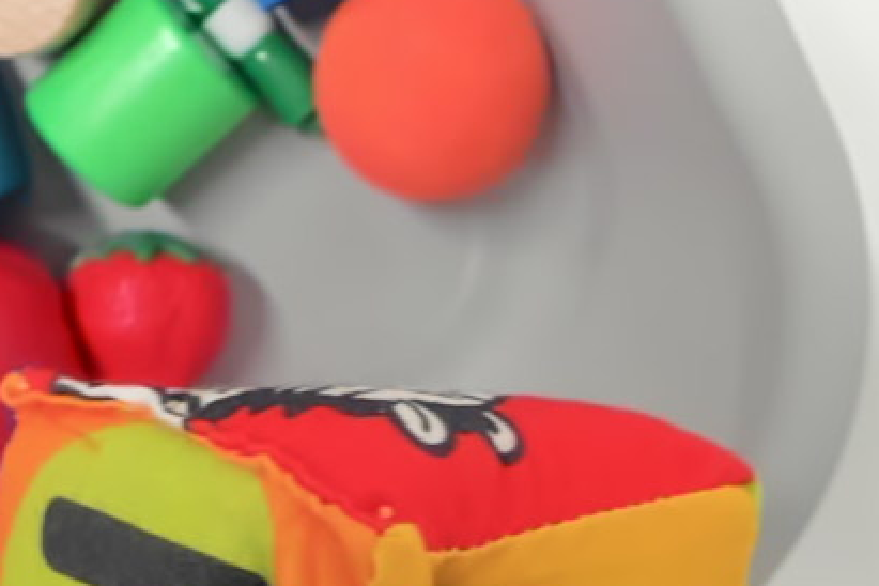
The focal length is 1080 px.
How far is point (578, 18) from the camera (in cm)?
25.4
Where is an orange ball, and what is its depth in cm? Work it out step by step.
Location: (435, 67)
Opposite edges: (315, 80), (550, 80)
Apparent size = 550 - 315 = 235 px
Physical size ≈ 5.9 cm
Distance from the camera = focal length · physical size / apparent size = 1080 · 5.9 / 235 = 27.1 cm
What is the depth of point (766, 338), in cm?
22.5
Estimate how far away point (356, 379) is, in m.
0.343
